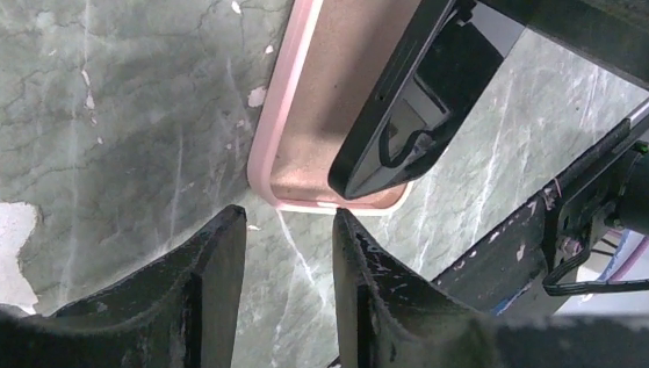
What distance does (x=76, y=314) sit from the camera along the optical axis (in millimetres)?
71

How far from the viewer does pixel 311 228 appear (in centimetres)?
19.6

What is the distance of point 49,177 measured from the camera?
4.98 inches

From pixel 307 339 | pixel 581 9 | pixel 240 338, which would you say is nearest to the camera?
pixel 581 9

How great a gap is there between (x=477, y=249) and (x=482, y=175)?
47mm

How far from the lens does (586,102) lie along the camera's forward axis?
12.72 inches

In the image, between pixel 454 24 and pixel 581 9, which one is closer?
pixel 454 24

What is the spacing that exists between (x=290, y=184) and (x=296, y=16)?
0.06 metres

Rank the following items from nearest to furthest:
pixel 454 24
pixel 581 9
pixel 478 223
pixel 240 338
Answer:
pixel 454 24 < pixel 581 9 < pixel 240 338 < pixel 478 223

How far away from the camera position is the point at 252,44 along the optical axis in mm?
152

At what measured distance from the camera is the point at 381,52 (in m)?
0.19

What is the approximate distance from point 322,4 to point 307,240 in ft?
0.29

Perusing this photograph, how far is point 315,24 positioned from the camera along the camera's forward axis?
16.0 cm

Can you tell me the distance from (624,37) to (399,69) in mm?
85

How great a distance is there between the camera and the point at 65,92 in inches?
4.80

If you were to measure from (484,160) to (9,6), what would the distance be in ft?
0.72

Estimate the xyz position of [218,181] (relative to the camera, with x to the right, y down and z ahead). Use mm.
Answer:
(-34, -1, 161)

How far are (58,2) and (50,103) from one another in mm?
25

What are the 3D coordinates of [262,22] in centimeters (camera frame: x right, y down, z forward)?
(-1.9, -5.0, 15.2)

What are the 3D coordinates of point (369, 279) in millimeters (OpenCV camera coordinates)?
(8, 17, 91)

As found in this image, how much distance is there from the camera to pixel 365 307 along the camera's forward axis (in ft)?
0.26

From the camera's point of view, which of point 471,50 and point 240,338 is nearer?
point 471,50

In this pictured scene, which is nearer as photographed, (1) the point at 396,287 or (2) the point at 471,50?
(1) the point at 396,287
